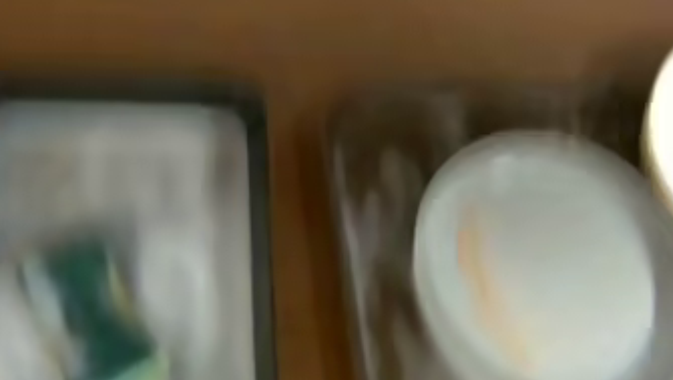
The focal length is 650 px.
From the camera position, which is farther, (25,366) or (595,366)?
(595,366)

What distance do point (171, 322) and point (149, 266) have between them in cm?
3.8

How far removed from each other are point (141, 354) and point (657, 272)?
341mm

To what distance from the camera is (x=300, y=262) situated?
0.405 m

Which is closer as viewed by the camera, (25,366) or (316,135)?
(25,366)

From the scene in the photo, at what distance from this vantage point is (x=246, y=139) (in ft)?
1.430

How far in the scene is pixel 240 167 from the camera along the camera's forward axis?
1.395 ft

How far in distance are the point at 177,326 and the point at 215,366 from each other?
32 millimetres

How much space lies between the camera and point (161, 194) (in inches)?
15.93

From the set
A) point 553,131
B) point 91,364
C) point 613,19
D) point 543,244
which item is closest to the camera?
point 91,364

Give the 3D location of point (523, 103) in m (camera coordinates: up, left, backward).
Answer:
(0.062, -0.134, -0.499)

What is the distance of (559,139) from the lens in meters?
0.489

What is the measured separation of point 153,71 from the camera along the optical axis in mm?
449

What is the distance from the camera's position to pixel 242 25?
0.484 m

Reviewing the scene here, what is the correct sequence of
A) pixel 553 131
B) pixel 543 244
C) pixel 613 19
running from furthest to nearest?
pixel 613 19, pixel 553 131, pixel 543 244

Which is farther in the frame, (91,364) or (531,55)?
(531,55)

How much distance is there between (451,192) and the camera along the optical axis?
447 millimetres

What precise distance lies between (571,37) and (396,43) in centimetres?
14.5

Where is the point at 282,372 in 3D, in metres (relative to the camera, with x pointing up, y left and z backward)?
(-0.106, 0.032, -0.370)

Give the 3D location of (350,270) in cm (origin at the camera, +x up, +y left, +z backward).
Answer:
(-5.0, -0.8, -40.8)

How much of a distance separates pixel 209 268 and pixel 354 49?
204 millimetres

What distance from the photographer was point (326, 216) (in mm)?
424

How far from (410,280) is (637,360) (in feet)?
0.495
